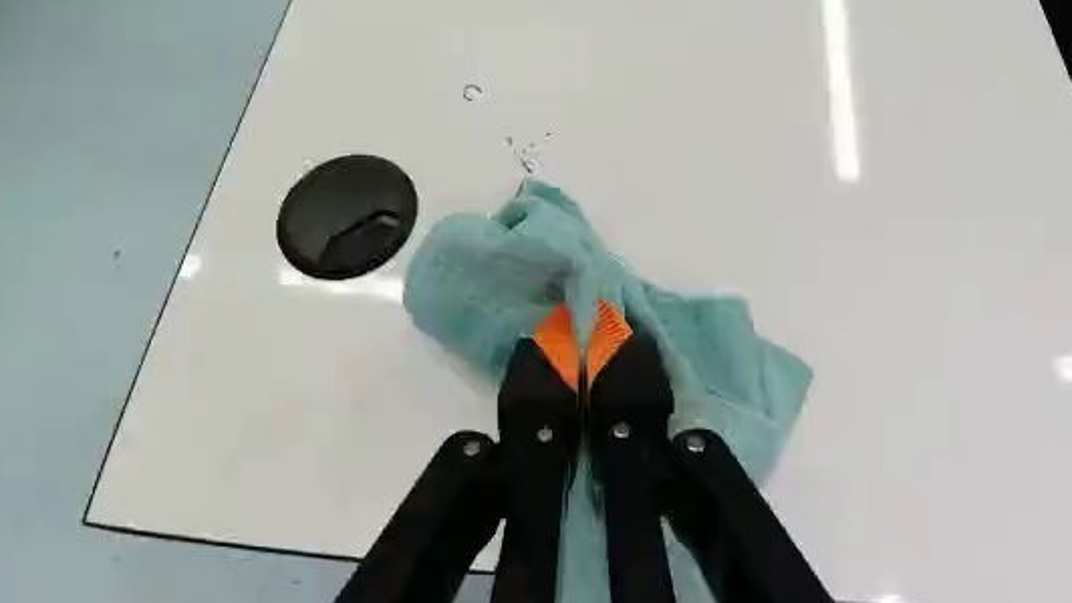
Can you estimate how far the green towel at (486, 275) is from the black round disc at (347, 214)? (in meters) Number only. 0.173
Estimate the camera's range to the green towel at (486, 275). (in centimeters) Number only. 18.4
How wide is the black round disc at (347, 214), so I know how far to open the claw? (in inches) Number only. 3.5
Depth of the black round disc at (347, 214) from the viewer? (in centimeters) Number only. 31.0
